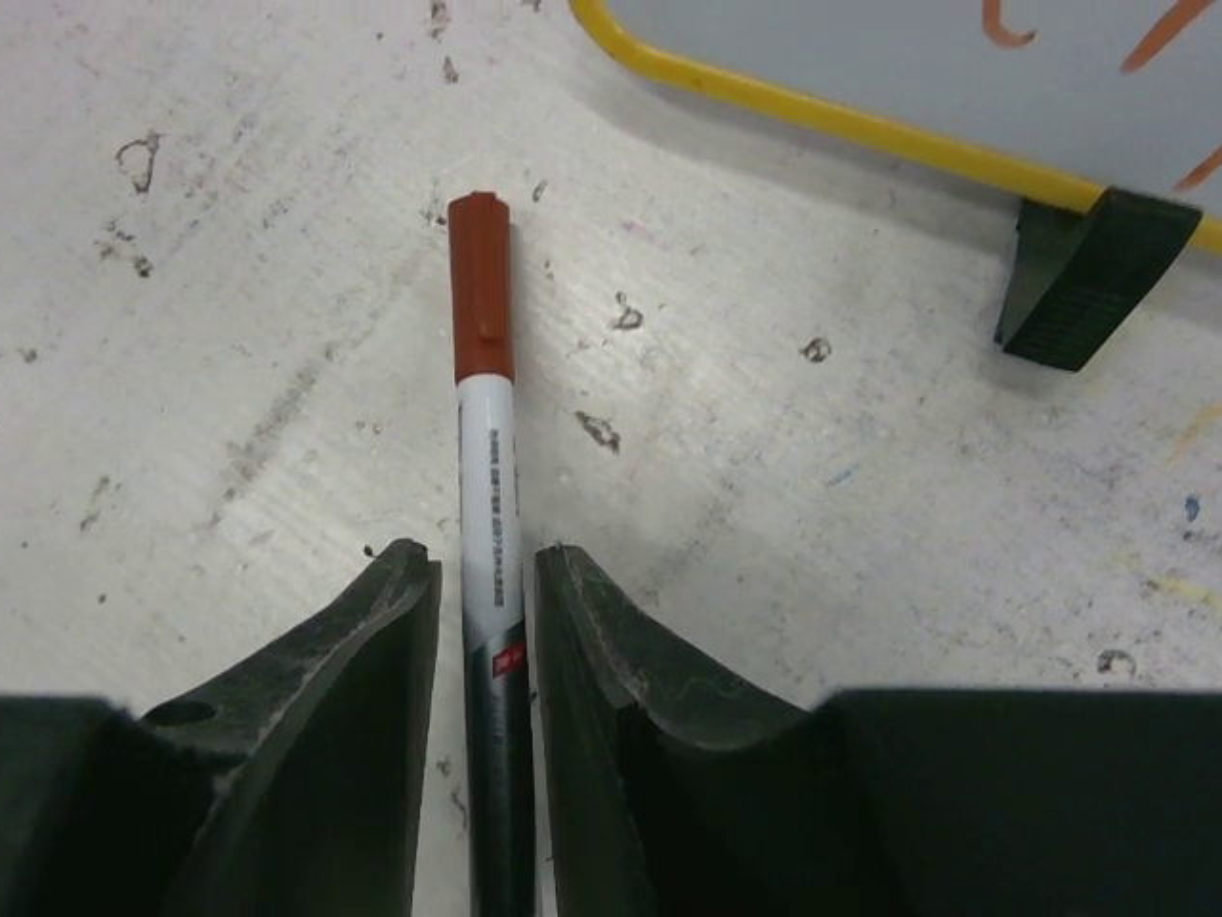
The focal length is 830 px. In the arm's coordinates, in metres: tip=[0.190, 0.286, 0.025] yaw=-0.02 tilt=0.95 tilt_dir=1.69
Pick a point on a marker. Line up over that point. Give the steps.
Marker: pixel (482, 440)
Where the gripper would land: (485, 558)
Gap right in the picture ≈ 0.002 m
Gap up in the picture ≈ 0.020 m
Picture right, in the arm's axes = (cos(yaw), sin(yaw)) = (cos(-0.02), sin(-0.02)) = (1.000, -0.020)
Picture up, in the arm's axes = (-sin(yaw), cos(yaw)) = (0.020, 1.000)
Move = gap right · picture right + gap up · picture up = 0.002 · (1.000, -0.020) + 0.020 · (0.020, 1.000) = (0.002, 0.020) m
Target = tip + move = (0.190, 0.286) + (0.002, 0.020) = (0.192, 0.306) m
Distance to move = √(0.002² + 0.020²) = 0.02010 m
Lined up to begin with (within 0.02 m)? 0.02010 ≥ 0.02, so no
